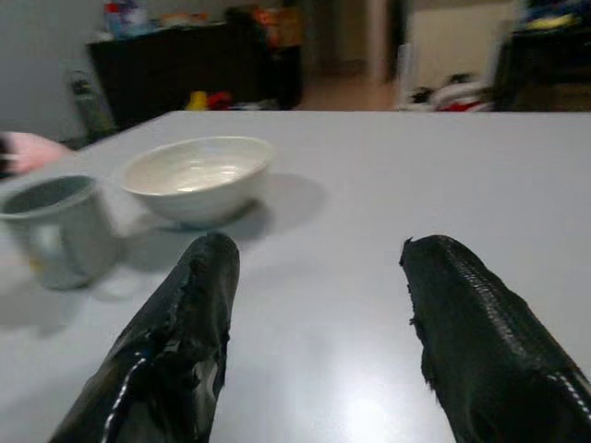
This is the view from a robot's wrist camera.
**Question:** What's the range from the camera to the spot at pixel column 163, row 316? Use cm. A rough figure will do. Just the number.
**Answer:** 6

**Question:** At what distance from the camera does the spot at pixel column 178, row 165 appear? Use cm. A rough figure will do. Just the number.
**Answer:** 46

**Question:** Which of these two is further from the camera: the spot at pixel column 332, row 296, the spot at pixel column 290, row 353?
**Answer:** spot at pixel column 332, row 296

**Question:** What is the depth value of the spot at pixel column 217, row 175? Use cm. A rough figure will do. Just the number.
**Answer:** 46

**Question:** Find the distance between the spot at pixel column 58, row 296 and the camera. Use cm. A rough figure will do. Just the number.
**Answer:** 33

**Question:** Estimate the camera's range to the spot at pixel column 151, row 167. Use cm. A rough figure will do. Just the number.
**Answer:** 45

